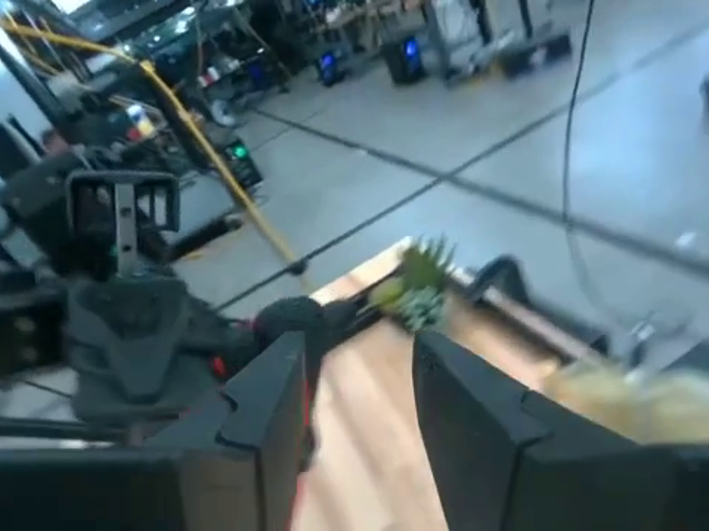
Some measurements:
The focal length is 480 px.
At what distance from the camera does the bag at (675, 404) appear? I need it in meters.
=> It's about 0.377m away.
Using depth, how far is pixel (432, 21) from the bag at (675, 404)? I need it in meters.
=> I'd say 5.320m.
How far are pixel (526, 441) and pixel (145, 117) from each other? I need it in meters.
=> Straight line: 3.984m.
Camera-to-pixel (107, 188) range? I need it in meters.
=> Roughly 0.246m.
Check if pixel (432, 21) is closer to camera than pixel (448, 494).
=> No
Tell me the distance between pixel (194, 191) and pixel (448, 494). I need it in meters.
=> 1.427m
